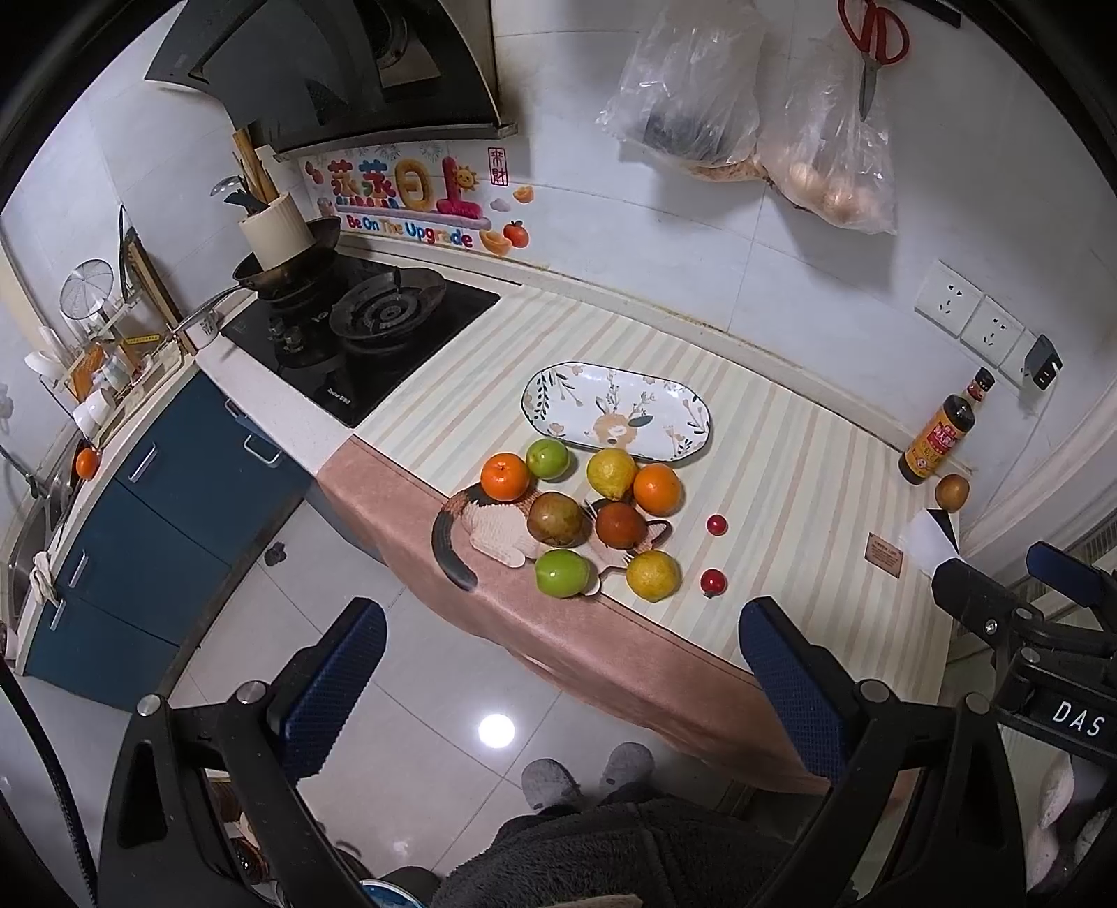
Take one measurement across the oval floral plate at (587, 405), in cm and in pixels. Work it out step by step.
Actual span ≈ 27.9 cm
Opposite edges: (524, 392), (708, 430)
Span in the image = √((708 - 524)² + (430 - 392)²) = 188 px
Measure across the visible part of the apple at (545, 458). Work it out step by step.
Actual span ≈ 5.6 cm
Opposite edges: (526, 458), (569, 458)
Span in the image = 569 - 526 = 43 px
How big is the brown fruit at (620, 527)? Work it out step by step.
Actual span ≈ 6.0 cm
Opposite edges: (601, 508), (637, 544)
Span in the image = √((637 - 601)² + (544 - 508)²) = 51 px
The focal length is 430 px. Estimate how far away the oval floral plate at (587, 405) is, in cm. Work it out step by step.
Depth = focal length × actual span / span in the image = 430 × 27.9 / 188 = 63.8 cm
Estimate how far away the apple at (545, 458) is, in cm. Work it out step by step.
Depth = focal length × actual span / span in the image = 430 × 5.6 / 43 = 56.0 cm
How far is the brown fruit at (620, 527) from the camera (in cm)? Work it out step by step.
Depth = focal length × actual span / span in the image = 430 × 6.0 / 51 = 50.6 cm
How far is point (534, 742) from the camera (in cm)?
103.3
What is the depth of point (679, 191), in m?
0.522
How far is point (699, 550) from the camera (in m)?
0.518
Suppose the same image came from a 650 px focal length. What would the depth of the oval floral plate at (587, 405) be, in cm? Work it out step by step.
Depth = focal length × actual span / span in the image = 650 × 27.9 / 188 = 96.5 cm
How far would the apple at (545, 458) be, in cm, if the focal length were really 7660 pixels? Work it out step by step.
Depth = focal length × actual span / span in the image = 7660 × 5.6 / 43 = 997.6 cm
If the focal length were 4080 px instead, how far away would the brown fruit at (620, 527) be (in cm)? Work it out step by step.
Depth = focal length × actual span / span in the image = 4080 × 6.0 / 51 = 480.0 cm
